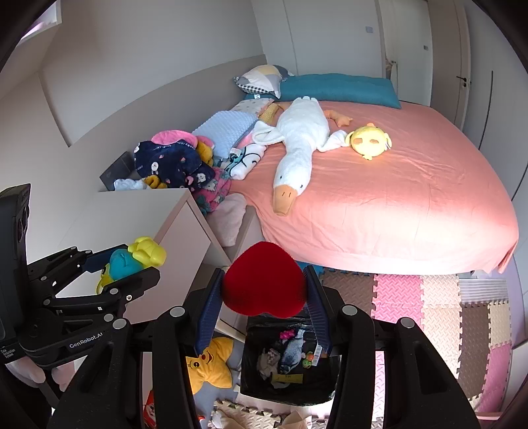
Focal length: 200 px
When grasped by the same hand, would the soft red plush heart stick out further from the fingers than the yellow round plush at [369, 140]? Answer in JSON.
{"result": "no"}
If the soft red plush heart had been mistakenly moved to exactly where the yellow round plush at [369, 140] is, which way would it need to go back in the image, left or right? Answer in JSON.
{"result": "left"}
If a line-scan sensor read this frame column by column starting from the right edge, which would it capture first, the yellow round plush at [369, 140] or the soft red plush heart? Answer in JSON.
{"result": "the yellow round plush"}
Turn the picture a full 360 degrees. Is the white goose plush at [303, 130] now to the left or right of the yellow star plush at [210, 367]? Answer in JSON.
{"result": "right"}
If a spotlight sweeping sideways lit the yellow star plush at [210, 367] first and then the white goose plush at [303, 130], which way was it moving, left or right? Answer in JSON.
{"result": "right"}
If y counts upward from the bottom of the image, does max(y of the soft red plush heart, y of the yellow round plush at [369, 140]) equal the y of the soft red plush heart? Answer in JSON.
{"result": "no"}
